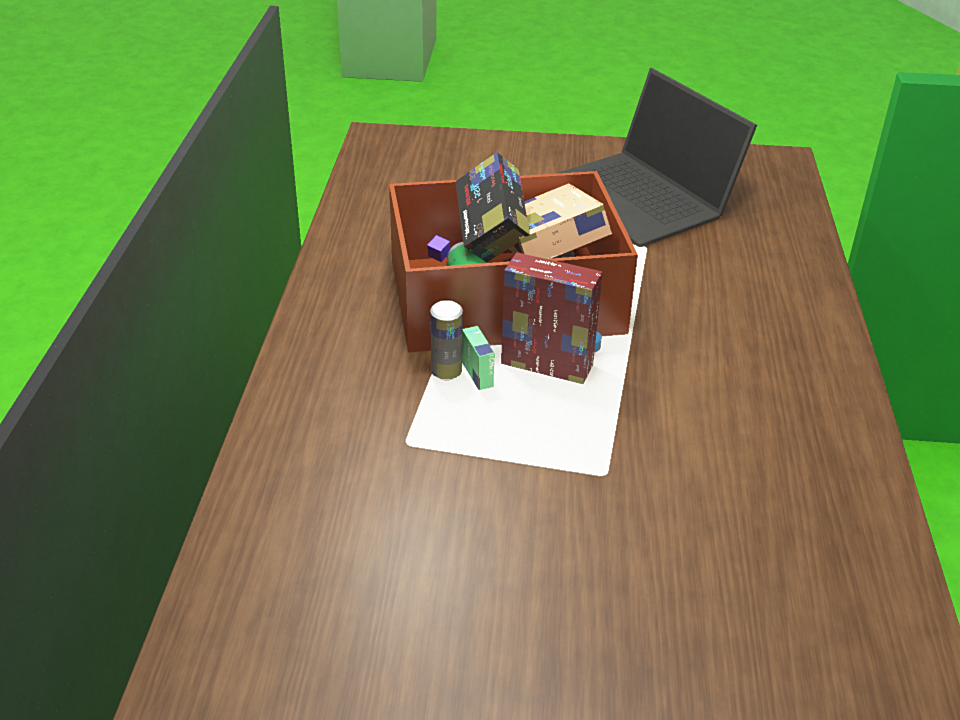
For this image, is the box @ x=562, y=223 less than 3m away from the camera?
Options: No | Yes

Yes

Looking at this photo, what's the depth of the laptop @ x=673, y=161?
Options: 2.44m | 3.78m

2.44m

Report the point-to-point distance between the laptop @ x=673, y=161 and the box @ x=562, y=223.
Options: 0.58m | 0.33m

0.58m

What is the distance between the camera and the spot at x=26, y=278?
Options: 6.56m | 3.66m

3.66m

